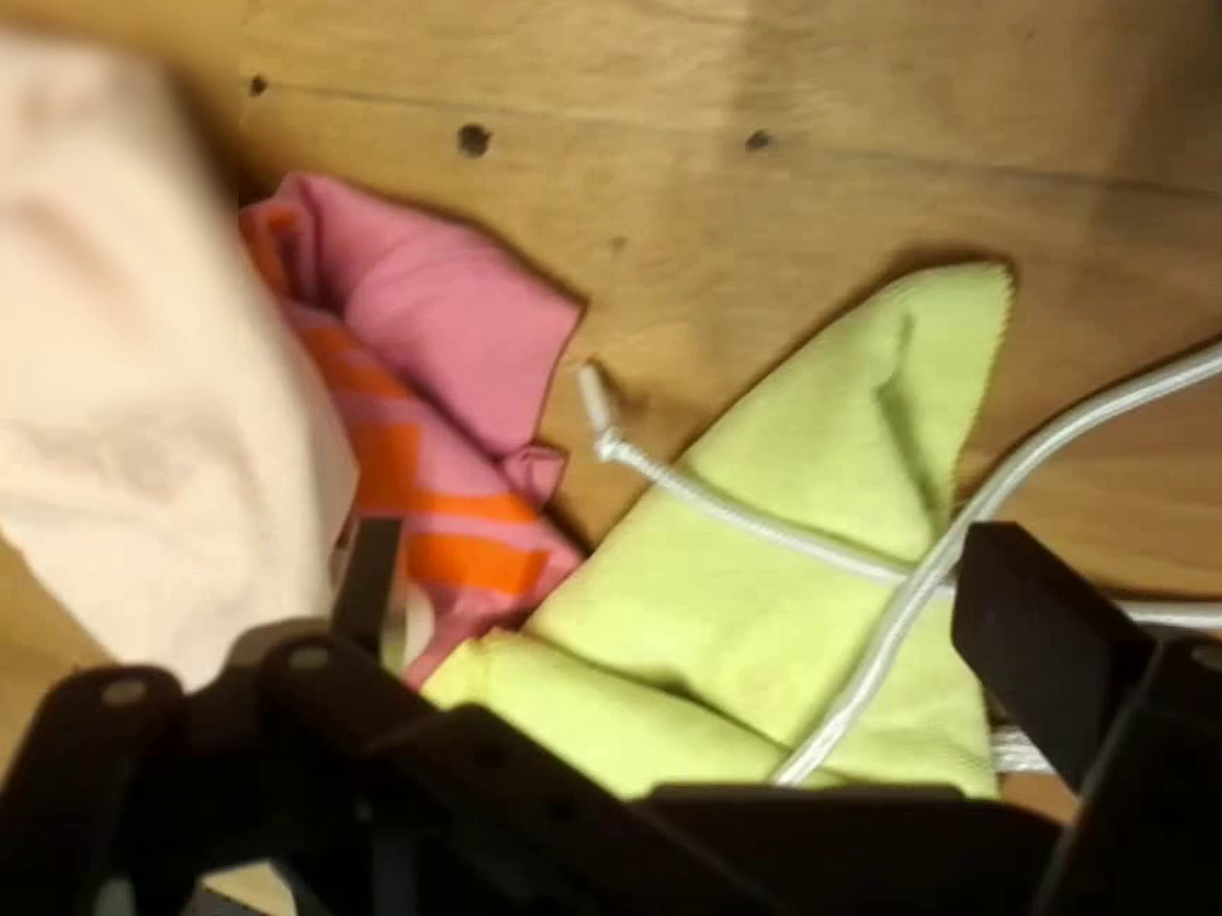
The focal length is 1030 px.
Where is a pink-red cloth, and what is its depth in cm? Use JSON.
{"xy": [432, 325], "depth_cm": 30.5}
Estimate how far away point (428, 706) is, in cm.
10.5
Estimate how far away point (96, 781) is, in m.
0.094
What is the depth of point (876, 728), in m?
0.300
